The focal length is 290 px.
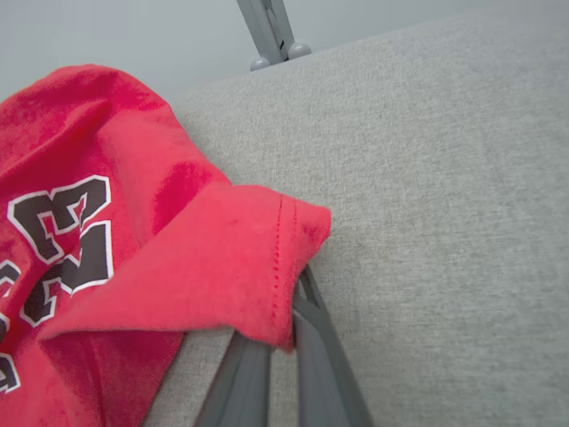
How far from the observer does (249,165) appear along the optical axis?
0.188 meters

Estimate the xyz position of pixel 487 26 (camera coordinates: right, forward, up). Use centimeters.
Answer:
(14.6, 20.2, 13.4)

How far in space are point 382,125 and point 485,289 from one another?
104mm

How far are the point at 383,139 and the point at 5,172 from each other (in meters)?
0.224

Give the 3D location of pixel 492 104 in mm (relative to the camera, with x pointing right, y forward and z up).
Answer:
(113, 156, 59)

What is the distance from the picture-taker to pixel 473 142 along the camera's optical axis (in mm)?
145

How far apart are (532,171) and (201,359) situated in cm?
16.8

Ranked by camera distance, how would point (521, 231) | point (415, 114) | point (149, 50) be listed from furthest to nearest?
1. point (149, 50)
2. point (415, 114)
3. point (521, 231)

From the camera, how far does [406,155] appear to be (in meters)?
0.153

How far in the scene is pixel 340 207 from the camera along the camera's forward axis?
14.6 centimetres

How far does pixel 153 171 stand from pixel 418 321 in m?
0.142

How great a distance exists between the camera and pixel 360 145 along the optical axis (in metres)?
0.167

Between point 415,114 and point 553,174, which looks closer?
point 553,174

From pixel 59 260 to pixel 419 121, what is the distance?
23.0cm

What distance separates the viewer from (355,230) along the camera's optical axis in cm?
13.6

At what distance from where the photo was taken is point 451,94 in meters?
0.169

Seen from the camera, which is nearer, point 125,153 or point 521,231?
point 521,231

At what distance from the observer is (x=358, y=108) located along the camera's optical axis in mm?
187

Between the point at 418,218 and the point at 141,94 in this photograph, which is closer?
the point at 418,218

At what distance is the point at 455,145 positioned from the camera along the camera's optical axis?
0.147 meters

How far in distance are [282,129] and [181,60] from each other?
15.60 inches

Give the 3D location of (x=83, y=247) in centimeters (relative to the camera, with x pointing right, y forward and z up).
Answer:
(-11.5, 16.2, -2.0)

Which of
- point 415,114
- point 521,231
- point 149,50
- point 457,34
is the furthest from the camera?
point 149,50
